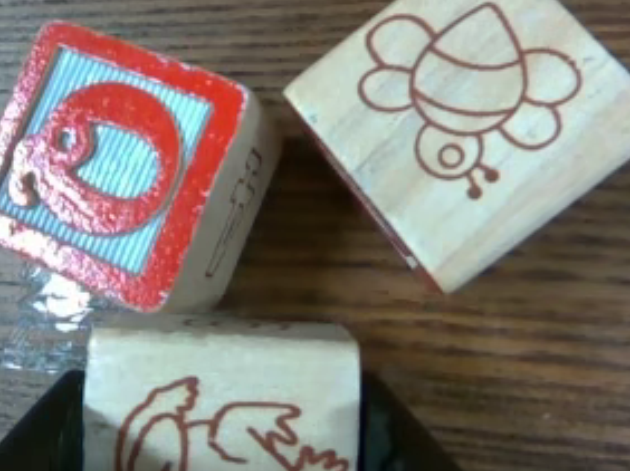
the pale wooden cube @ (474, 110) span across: 1.2 inches
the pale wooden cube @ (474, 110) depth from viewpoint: 3.1 inches
